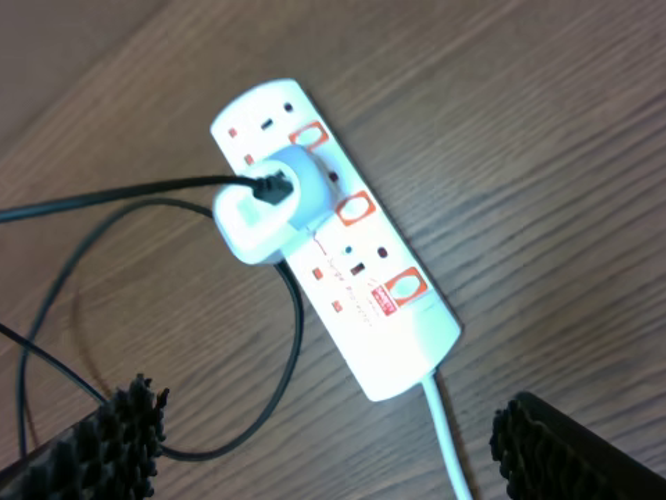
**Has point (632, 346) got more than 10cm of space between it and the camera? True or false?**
True.

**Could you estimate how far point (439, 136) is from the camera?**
28.1cm.

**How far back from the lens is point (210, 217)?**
33.0cm.

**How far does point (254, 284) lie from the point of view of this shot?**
31.5cm.

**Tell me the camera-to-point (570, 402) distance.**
25.2cm.

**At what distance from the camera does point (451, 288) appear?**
27.2cm.

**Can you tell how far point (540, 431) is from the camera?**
8.1cm.

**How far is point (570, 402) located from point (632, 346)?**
4.6cm.

